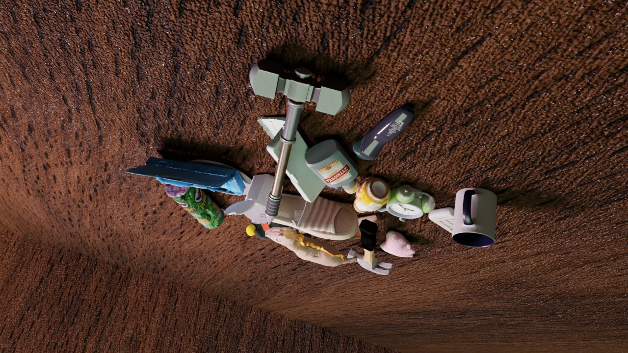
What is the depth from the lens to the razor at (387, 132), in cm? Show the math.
Edge pixels: (358, 156), (412, 109)
Physical size parallel to the image plane ≈ 12.1 cm
Size in the image = √((412 − 358)² + (156 − 109)²) = 72 px
Focal length ≈ 450 px
Depth = focal length × physical size ÷ size in the image = 450 × 12.1 ÷ 72 = 75.6 cm
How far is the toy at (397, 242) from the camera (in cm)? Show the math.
Edge pixels: (385, 236), (415, 252)
Physical size parallel to the image plane ≈ 9.0 cm
Size in the image = √((415 − 385)² + (252 − 236)²) = 34 px
Depth = focal length × physical size ÷ size in the image = 450 × 9.0 ÷ 34 = 119.1 cm
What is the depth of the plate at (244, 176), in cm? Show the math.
Edge pixels: (191, 160), (247, 192)
Physical size parallel to the image plane ≈ 16.0 cm
Size in the image = √((247 − 191)² + (192 − 160)²) = 64 px
Depth = focal length × physical size ÷ size in the image = 450 × 16.0 ÷ 64 = 112.5 cm
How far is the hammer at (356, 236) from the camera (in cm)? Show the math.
Edge pixels: (300, 232), (380, 216)
Physical size parallel to the image plane ≈ 22.1 cm
Size in the image = √((380 − 300)² + (232 − 216)²) = 82 px
Depth = focal length × physical size ÷ size in the image = 450 × 22.1 ÷ 82 = 121.3 cm
